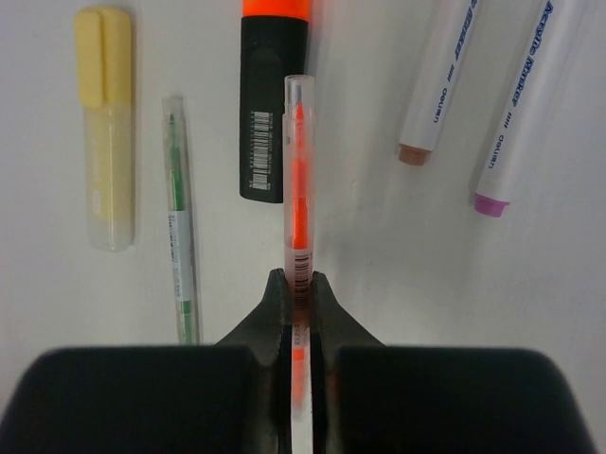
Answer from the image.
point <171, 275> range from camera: 20.2 centimeters
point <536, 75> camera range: 12.5 centimeters
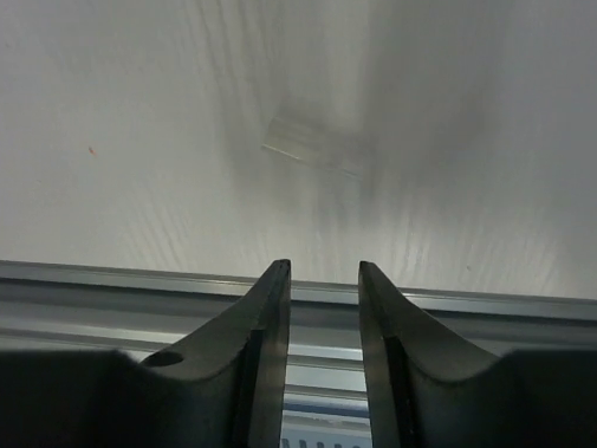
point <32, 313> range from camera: 24.1 centimeters
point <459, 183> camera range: 14.3 centimeters
